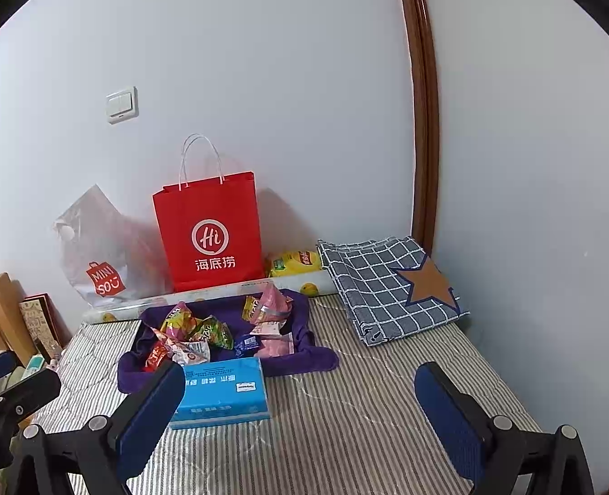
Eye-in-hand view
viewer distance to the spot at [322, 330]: 21.0 inches
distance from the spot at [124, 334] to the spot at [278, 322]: 14.7 inches
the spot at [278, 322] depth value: 19.1 inches
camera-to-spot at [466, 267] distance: 24.9 inches
